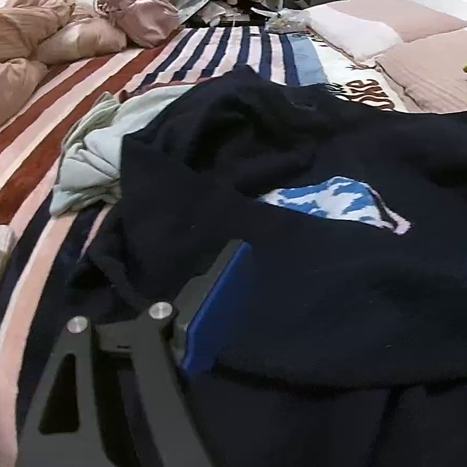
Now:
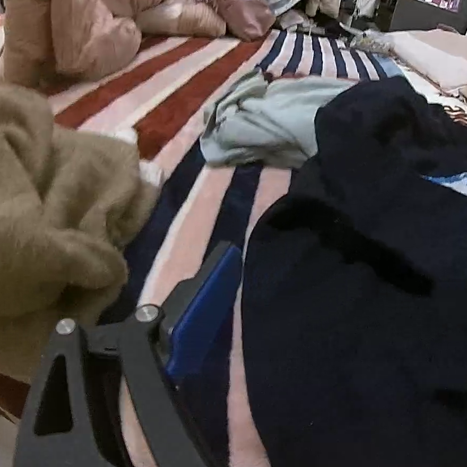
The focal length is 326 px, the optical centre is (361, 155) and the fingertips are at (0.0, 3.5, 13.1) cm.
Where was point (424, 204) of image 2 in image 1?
[257, 236]
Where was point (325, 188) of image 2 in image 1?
[118, 240]
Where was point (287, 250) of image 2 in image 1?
[95, 313]
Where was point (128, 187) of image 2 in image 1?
out of view
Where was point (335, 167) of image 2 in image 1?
[136, 209]
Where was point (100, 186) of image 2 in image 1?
out of view
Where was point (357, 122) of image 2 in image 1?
[169, 143]
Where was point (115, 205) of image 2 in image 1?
out of view
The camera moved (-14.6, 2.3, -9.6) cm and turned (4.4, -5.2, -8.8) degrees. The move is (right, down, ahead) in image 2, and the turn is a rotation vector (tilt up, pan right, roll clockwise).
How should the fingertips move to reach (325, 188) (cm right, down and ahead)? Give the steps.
Same point in image 1: (118, 240)
Lens distortion: too large to triangulate
Depth ≈ 30.0 cm
Right of the camera = (x − centre x) × depth / focal length = (325 − 361) × 30.0 / 326 = -3.3 cm
Down from the camera = (y − centre y) × depth / focal length = (188 − 155) × 30.0 / 326 = 3.0 cm
Offset = (right, down, depth) − fingertips = (-3.3, 3.0, 30.0) − (0.0, 3.5, 13.1) = (-3.3, -0.5, 16.9) cm
Between the fingers? no
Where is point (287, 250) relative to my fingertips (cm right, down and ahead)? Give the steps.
Same point in image 1: (95, 313)
Lens distortion: too large to triangulate
Depth ≈ 26.3 cm
Right of the camera ≈ -6.3 cm
Down from the camera ≈ 8.0 cm
Offset = (right, down, depth) − fingertips = (-6.3, 8.0, 26.3) − (0.0, 3.5, 13.1) = (-6.3, 4.5, 13.2) cm
Between the fingers? no
